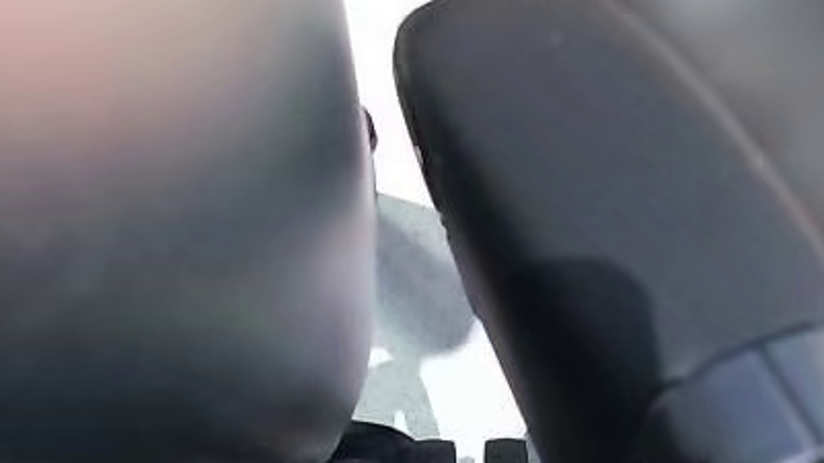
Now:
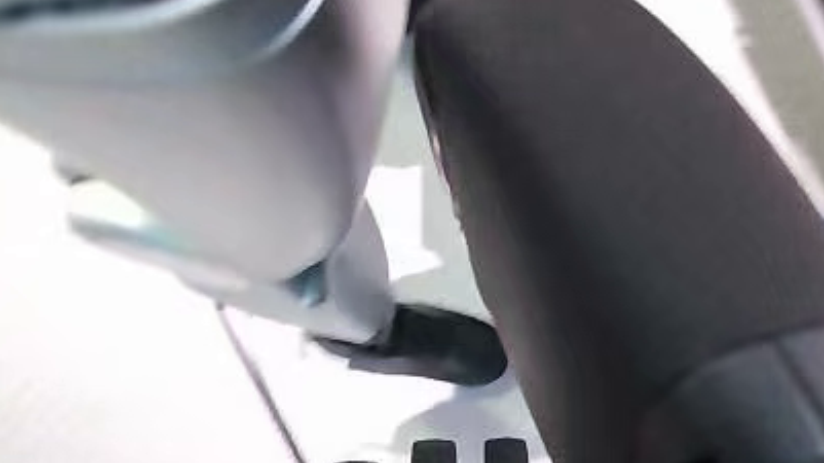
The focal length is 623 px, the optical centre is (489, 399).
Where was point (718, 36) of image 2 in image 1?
hidden
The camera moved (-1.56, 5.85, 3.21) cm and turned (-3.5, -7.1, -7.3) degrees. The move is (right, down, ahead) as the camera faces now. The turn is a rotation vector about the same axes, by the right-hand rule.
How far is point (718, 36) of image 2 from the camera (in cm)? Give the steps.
Match in image 1: hidden, so can't triangulate
Estimated depth ≈ 44.9 cm
